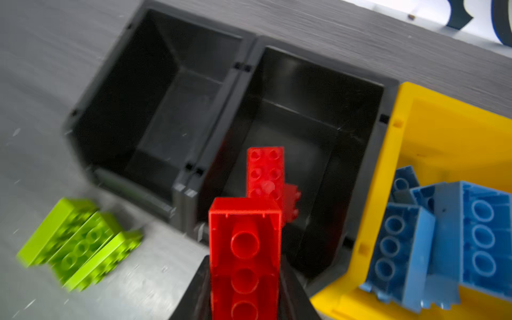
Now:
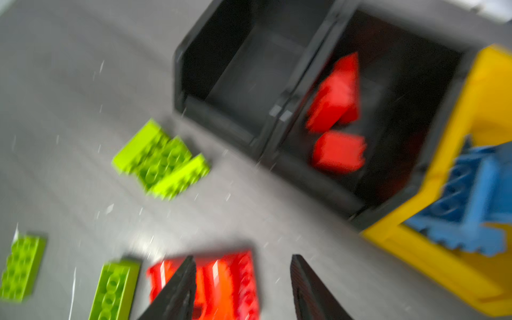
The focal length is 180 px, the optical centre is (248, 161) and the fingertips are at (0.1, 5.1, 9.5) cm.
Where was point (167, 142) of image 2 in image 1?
[88, 217]
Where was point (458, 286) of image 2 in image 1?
out of view
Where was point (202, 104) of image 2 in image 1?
[114, 176]
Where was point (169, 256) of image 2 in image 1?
out of view
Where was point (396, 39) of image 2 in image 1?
[312, 73]
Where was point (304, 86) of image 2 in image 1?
[209, 155]
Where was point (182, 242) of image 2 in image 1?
out of view
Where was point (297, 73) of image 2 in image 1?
[200, 141]
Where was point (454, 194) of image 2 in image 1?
[395, 254]
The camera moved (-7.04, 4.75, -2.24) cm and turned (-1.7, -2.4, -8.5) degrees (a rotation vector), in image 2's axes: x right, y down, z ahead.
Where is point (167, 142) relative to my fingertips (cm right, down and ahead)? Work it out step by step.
Same point in image 1: (88, 217)
Lens distortion: small
Corrected for the turn = (88, 217) rotated by (1.7, 2.4, 8.5) degrees = (96, 187)
Disparity in x = 96 − 167 = -71 px
Pixels from centre = 96 − 248 = -152 px
Depth = (focal length × move right − pixels from centre × move ahead) / disparity = (180 × (-7.04) − (-152) × (-2.24)) / (-71) = (-1267.2 − 340.48) / (-71) = -1607.68 / (-71) = 22.6 cm
Right of the camera ≈ -10.2 cm
Down from the camera ≈ -2.2 cm
Offset = (right, down, depth) − fingertips = (-10.2, -2.2, 22.6) − (0.1, 5.1, 9.5) = (-10.3, -7.3, 13.1) cm
Between the fingers? no
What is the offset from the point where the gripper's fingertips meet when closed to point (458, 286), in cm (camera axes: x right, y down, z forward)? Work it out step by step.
Same point in image 1: out of view, so can't triangulate
Estimated depth ≈ 14.9 cm
Right of the camera ≈ 17.6 cm
Down from the camera ≈ 9.7 cm
Offset = (right, down, depth) − fingertips = (17.6, 9.7, 14.9) − (0.1, 5.1, 9.5) = (17.5, 4.6, 5.4) cm
Between the fingers? no
